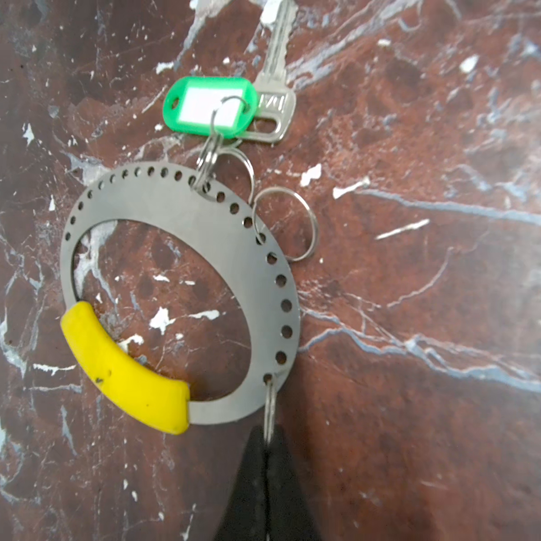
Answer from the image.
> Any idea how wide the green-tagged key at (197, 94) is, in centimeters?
about 2.2cm
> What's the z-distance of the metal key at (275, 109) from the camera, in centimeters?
about 11.4cm
